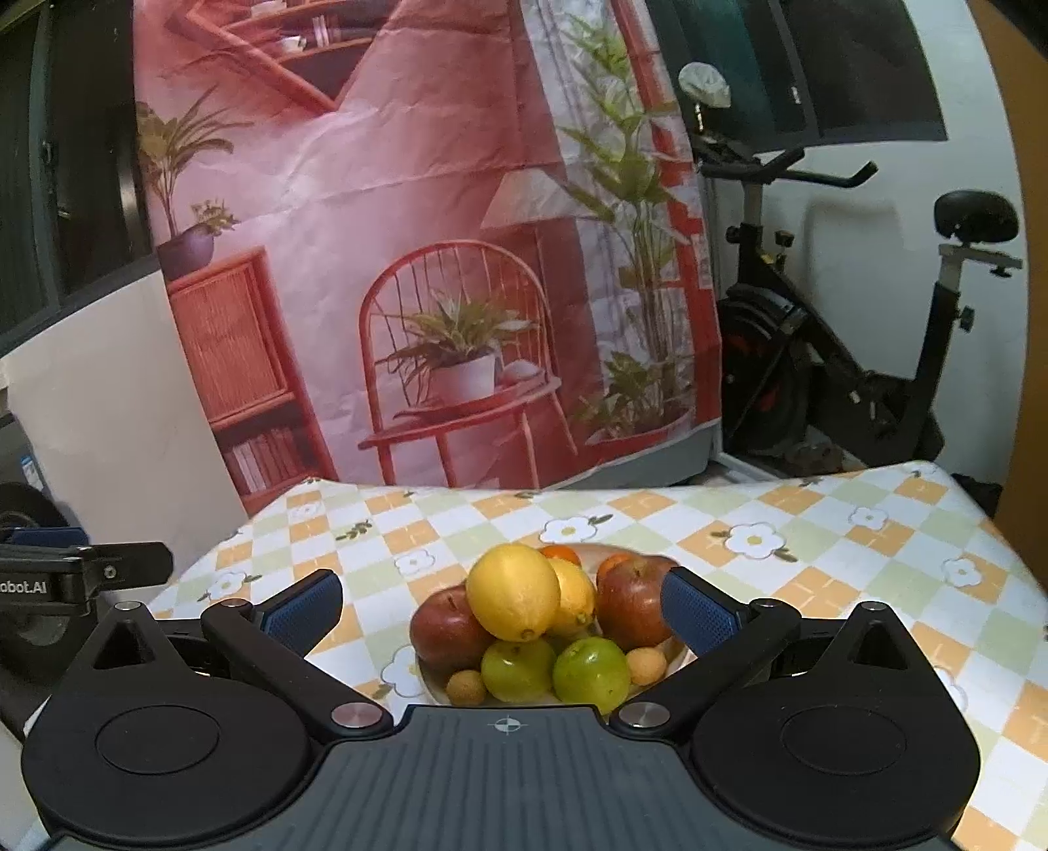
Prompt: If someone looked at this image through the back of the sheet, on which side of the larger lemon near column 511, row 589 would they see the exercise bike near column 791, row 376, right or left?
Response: left

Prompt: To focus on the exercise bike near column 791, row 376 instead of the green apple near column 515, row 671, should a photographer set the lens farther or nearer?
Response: farther

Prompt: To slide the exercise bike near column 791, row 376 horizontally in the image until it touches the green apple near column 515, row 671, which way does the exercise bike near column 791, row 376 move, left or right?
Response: left

